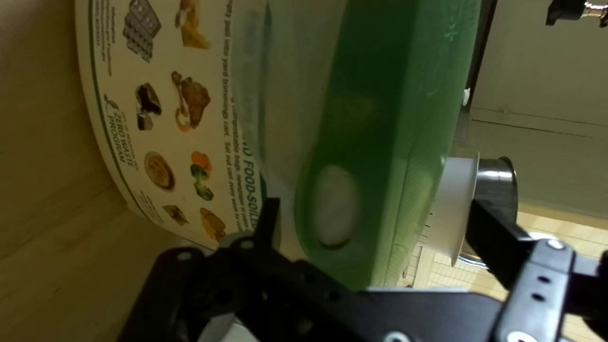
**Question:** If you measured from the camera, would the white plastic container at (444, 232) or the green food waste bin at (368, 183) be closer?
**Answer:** The green food waste bin

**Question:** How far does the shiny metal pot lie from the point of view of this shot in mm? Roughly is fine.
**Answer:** 666 mm

